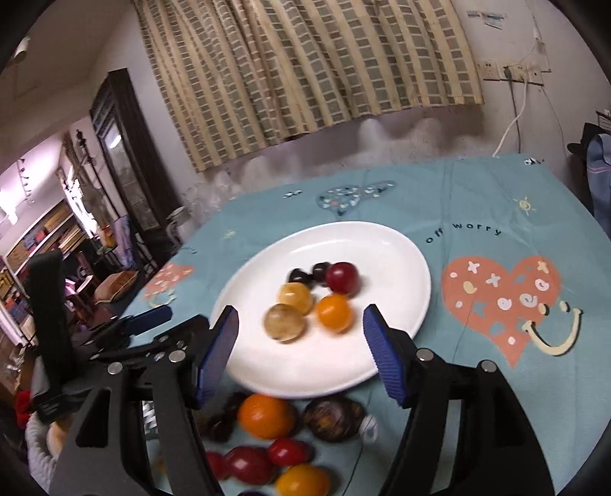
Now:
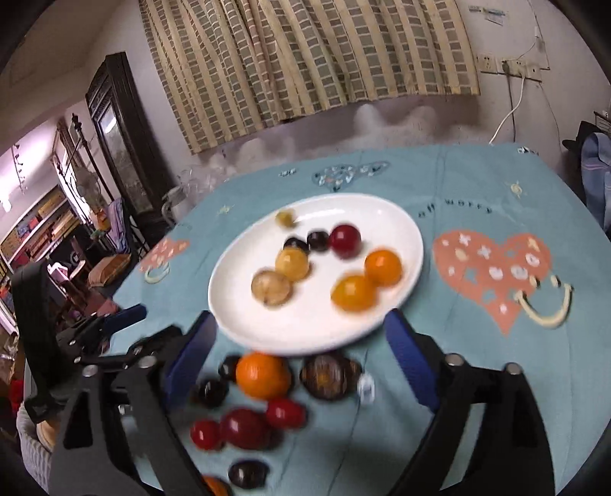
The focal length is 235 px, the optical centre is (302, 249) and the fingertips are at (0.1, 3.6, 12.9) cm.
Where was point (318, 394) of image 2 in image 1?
[322, 435]
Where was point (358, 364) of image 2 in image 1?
[361, 406]
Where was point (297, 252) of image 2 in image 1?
[300, 286]
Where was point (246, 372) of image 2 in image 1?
[251, 412]
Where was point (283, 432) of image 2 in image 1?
[287, 469]
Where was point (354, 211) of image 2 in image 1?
[359, 241]
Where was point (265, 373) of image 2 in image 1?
[269, 416]
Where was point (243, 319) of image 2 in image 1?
[249, 356]
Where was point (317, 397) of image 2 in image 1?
[321, 438]
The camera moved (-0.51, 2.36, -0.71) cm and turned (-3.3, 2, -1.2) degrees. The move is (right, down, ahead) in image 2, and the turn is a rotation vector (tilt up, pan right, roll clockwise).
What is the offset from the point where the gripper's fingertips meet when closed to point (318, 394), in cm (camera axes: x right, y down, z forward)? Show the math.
Match in image 1: (322, 435)
Lens distortion: too large to triangulate
Estimated depth ≈ 15.1 cm
Right of the camera ≈ 1.2 cm
Down from the camera ≈ 10.9 cm
From the fingertips = (right, down, depth) − fingertips = (1.2, 10.9, 15.1) − (0.1, 3.6, 12.9) = (1.1, 7.3, 2.2) cm
Between the fingers? no
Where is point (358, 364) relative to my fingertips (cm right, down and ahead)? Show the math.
Match in image 1: (361, 406)
Lens distortion: too large to triangulate
Estimated depth ≈ 16.4 cm
Right of the camera ≈ 4.4 cm
Down from the camera ≈ 9.0 cm
From the fingertips = (right, down, depth) − fingertips = (4.4, 9.0, 16.4) − (0.1, 3.6, 12.9) = (4.3, 5.4, 3.5) cm
Between the fingers? no
